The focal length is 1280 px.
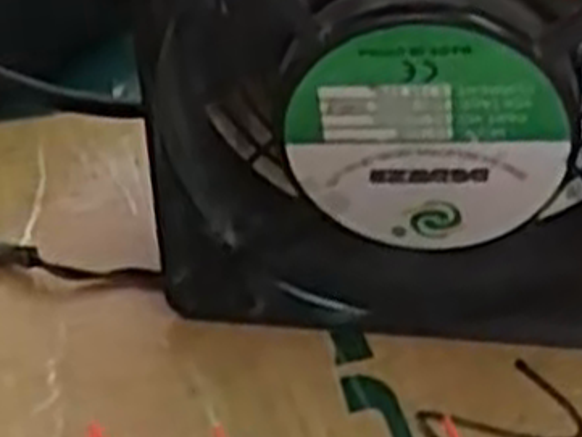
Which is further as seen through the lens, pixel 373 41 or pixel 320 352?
pixel 320 352

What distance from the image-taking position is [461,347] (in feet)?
1.00

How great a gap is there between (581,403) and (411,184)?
66mm

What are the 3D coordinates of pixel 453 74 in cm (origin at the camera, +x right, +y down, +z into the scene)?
(3.3, -2.9, 25.5)

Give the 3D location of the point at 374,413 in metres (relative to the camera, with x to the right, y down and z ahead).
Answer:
(0.019, 0.044, 0.290)

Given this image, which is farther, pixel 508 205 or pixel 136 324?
pixel 136 324

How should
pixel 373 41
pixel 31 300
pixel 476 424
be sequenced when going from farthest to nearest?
pixel 31 300 → pixel 476 424 → pixel 373 41

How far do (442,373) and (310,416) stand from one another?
3.4 cm

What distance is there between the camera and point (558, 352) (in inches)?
11.97

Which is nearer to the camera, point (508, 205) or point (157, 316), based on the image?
point (508, 205)

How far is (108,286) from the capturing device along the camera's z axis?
324 mm

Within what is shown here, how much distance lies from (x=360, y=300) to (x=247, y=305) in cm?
2.7

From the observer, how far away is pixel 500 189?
273mm

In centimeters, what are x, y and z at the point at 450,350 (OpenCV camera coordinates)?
(3.8, 3.2, 30.5)

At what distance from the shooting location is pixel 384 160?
0.27m

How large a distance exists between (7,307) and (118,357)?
3.4 centimetres

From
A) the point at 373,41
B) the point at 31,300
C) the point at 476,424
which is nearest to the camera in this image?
the point at 373,41

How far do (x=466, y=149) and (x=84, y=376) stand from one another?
0.346ft

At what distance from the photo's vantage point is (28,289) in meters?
0.32

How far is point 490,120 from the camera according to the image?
10.27 inches

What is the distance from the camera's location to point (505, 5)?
25.6 centimetres

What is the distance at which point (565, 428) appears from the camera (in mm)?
287

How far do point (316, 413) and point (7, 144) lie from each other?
0.13 m
